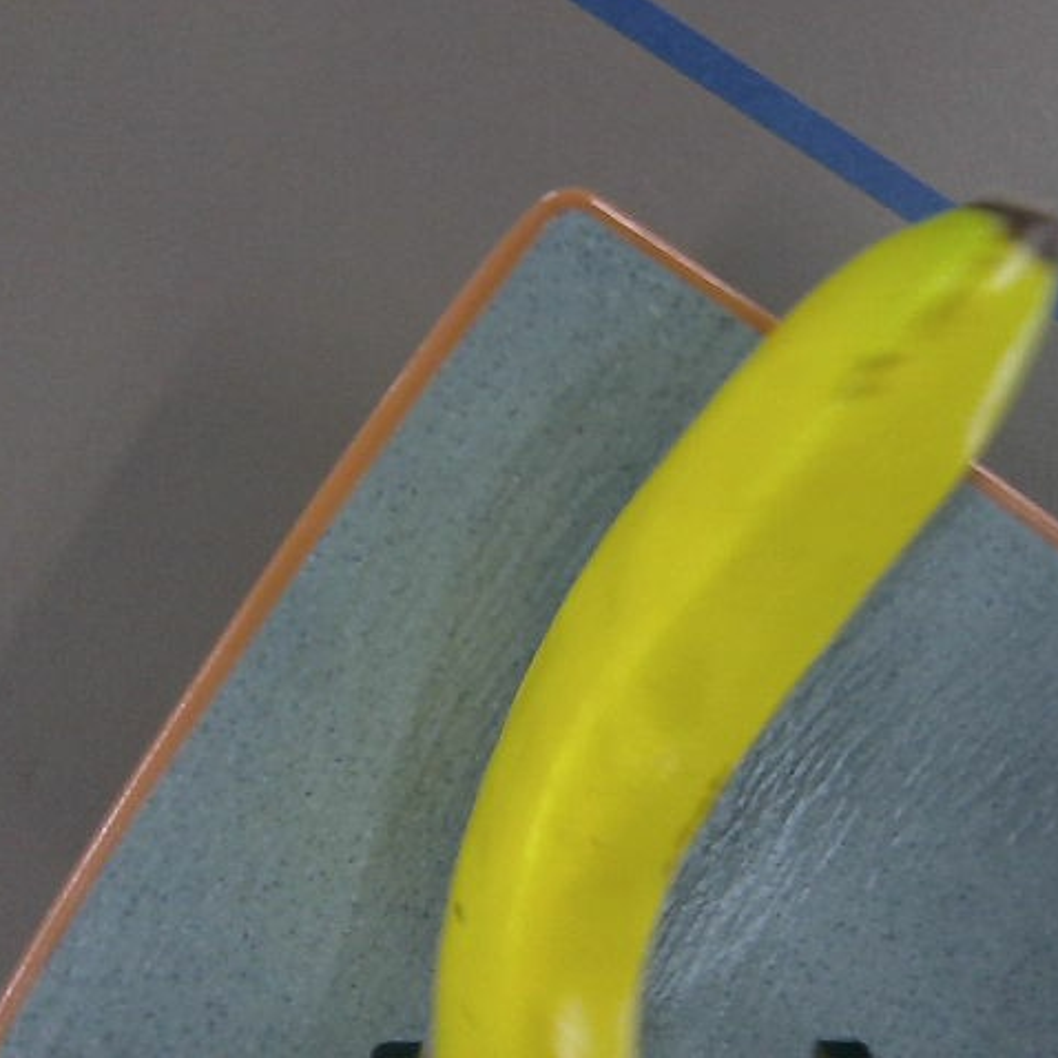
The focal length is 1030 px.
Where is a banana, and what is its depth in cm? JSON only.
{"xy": [844, 432], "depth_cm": 16.8}
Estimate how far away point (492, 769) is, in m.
0.19
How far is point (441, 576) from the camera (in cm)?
18.9
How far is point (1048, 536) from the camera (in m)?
0.20
